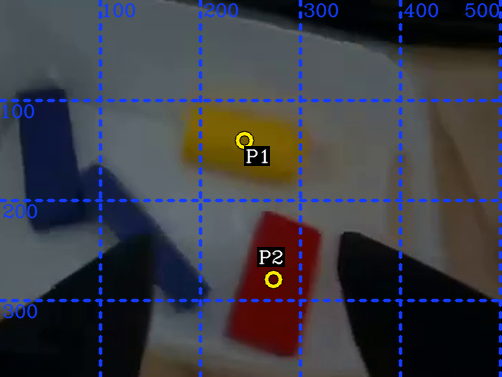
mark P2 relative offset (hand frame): Right: 0.7 inches, down: 2.4 inches, forward: 3.3 inches.
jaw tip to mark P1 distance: 4.9 inches.
